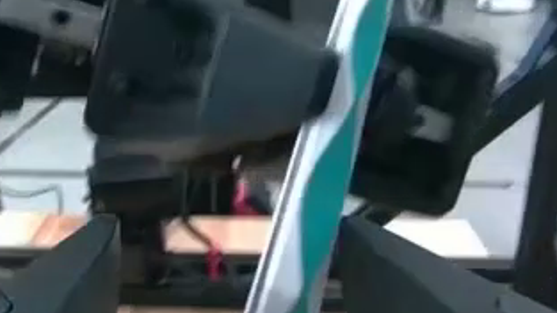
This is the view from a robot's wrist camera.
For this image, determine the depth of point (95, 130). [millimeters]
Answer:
Somewhere near 149 millimeters.
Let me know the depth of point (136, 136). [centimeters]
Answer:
Roughly 14.5 centimeters from the viewpoint.
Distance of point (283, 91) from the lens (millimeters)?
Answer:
Estimated at 106 millimeters.
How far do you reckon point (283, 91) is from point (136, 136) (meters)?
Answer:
Around 0.054 meters.
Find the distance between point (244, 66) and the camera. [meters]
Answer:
About 0.115 meters.
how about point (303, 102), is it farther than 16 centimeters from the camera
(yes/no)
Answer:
no
